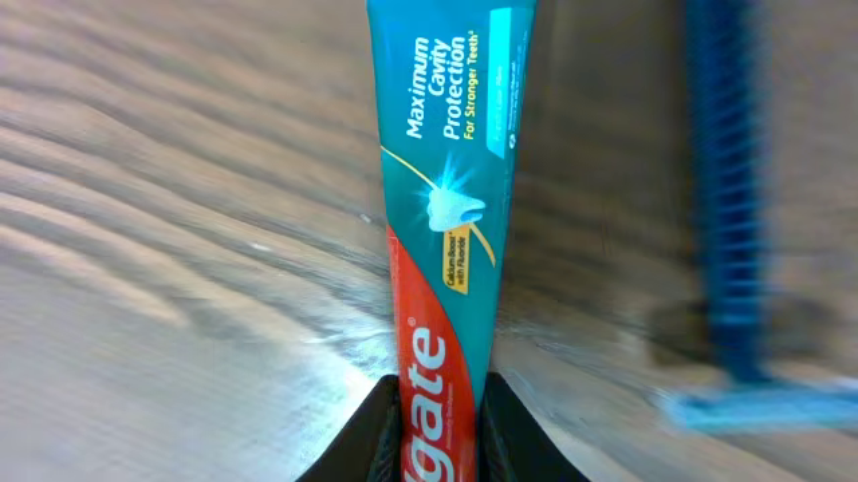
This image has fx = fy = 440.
<question>To point my fingers straight at the toothpaste at (448,42), up or down in my image?</question>
<answer>Up</answer>
<question>Exercise: find the lateral displacement from the fingertips to the toothpaste at (448,42). (in cm)</question>
<answer>Right by 0.3 cm</answer>
<question>I need the approach-axis distance from the fingertips to the toothpaste at (448,42). (in cm)</question>
<answer>0.5 cm</answer>
